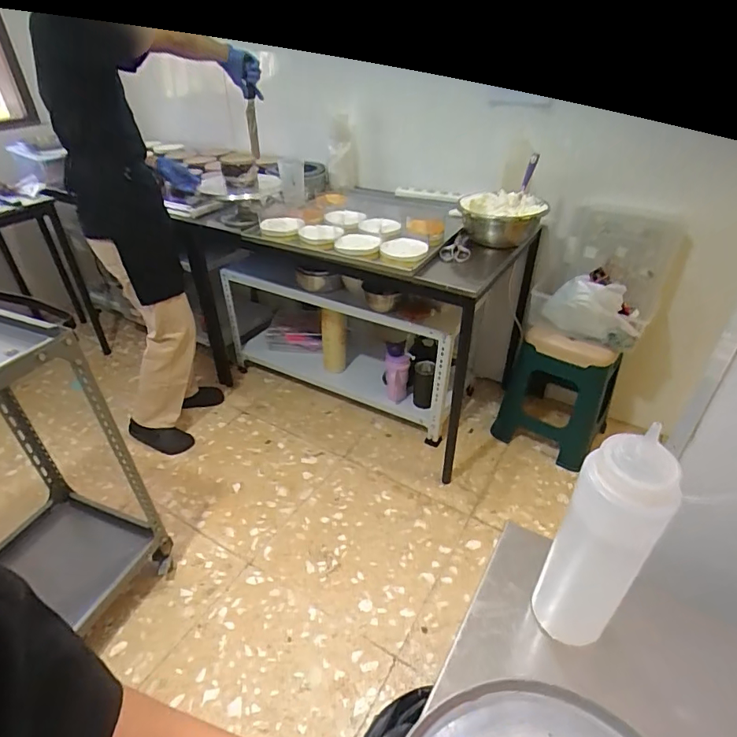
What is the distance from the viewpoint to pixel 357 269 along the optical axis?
135.9 cm

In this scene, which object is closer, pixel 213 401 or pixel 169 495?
pixel 169 495

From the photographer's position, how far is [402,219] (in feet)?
5.44

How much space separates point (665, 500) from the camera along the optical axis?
0.37 metres

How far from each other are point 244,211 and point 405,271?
0.60 meters

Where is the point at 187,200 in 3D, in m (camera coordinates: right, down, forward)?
(-0.632, -0.588, 1.642)

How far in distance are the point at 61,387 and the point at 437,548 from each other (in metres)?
1.72

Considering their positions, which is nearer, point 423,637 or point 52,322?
point 52,322

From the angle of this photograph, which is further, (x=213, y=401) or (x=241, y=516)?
(x=213, y=401)

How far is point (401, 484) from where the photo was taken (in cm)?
163.8

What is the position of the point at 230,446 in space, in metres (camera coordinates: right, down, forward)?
(-0.523, 0.296, 1.777)

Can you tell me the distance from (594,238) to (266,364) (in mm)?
1372

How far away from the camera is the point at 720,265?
139.6 cm

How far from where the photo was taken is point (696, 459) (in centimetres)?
94.9

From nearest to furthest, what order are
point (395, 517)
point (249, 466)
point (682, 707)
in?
point (682, 707) < point (395, 517) < point (249, 466)

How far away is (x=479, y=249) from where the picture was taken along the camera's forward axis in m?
1.43

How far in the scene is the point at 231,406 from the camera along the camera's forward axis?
1.95m

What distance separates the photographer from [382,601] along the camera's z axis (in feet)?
4.24

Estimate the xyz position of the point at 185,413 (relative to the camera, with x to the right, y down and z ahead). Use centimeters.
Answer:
(-73.7, 18.2, 189.3)

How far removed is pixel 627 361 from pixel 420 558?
889mm

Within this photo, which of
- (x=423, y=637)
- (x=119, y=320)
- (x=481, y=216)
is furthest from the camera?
(x=119, y=320)

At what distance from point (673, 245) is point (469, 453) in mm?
941

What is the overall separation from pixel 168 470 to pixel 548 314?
143.6cm
